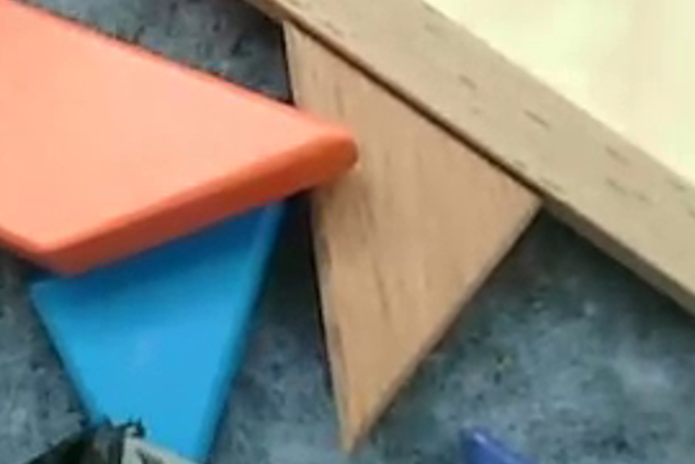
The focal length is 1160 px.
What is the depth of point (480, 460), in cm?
12.1
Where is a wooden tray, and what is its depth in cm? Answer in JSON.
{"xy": [389, 16], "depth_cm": 12.2}
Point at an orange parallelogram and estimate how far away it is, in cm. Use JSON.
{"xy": [34, 122], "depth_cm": 12.2}
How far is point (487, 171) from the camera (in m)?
0.119
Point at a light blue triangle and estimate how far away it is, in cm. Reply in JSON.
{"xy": [160, 328], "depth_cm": 12.5}
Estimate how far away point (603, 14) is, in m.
0.125
